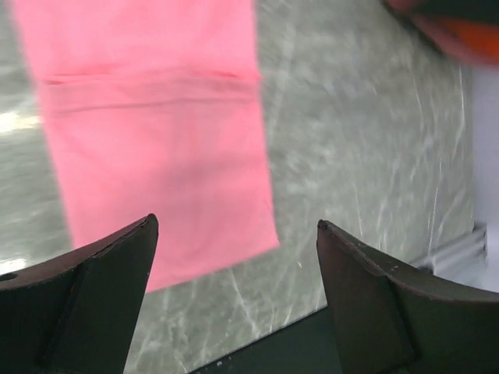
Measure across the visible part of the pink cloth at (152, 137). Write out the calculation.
Real span ≈ 20.8 cm
Edge pixels: (50, 148), (262, 126)
Apparent span = sqrt((262 - 50)^2 + (148 - 126)^2) = 213 px
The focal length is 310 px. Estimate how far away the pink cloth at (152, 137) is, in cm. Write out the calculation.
Depth = focal length * real span / apparent span = 310 * 20.8 / 213 = 30.3 cm
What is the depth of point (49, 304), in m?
0.070
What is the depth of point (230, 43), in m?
0.321
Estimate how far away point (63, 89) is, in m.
0.254
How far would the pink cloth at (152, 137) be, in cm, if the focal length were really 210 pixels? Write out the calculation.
Depth = focal length * real span / apparent span = 210 * 20.8 / 213 = 20.5 cm
